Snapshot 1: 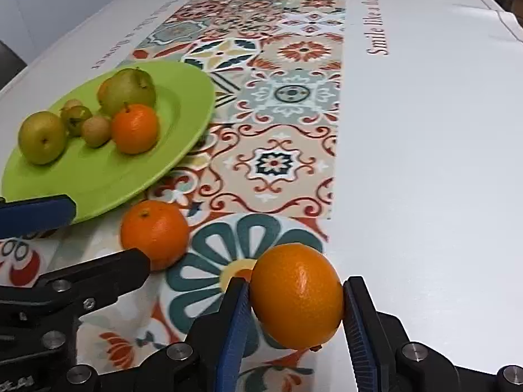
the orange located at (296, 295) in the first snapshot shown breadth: 30 mm
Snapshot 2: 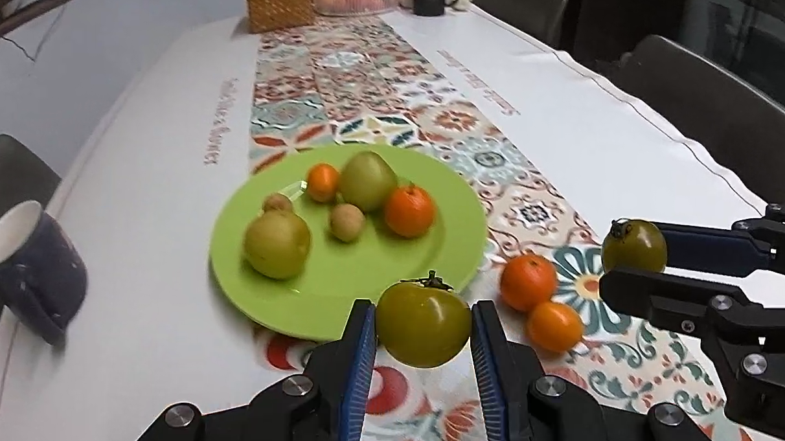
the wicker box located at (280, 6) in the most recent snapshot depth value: 804 mm
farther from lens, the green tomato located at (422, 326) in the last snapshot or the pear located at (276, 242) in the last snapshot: the pear
